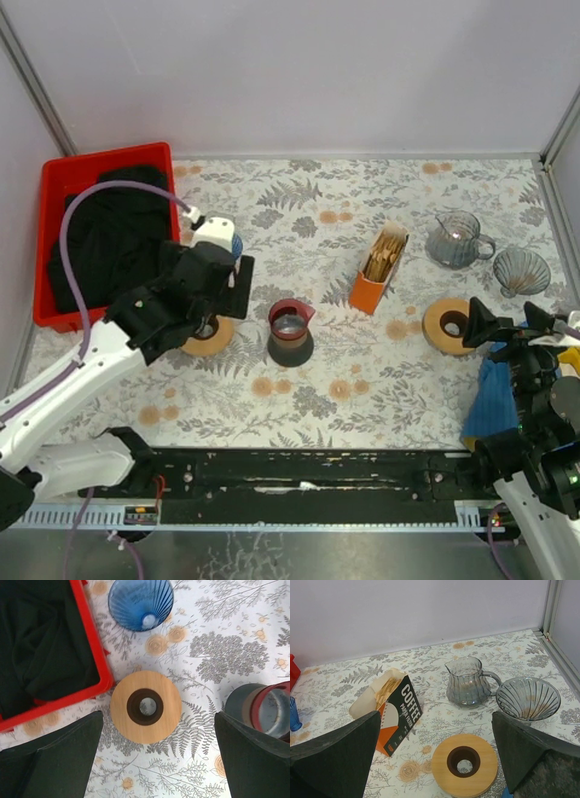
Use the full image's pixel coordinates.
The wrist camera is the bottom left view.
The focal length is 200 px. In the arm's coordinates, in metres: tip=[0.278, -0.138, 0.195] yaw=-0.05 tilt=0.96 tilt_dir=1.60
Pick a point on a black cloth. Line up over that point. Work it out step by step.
Black cloth: at (18, 643)
Going straight down, the gripper lands at: (171, 711)
Offset right in the image ~ -0.227 m
Offset up in the image ~ 0.101 m
Image right, in the arm's axes = (cos(yaw), sin(yaw)) = (cos(-0.05), sin(-0.05)) = (0.999, -0.050)
Image up, in the arm's axes = (-sin(yaw), cos(yaw)) = (0.050, 0.999)
Move = offset right * image right + offset up * image up = -0.227 * (0.999, -0.050) + 0.101 * (0.050, 0.999) = (-0.222, 0.112) m
Goal = tip + move = (0.278, -0.138) + (-0.222, 0.112) = (0.056, -0.026) m
Distance to move = sqrt((-0.222)**2 + 0.112**2) = 0.249 m
Lined up before the move (within 0.02 m)? 0.249 >= 0.02, so no
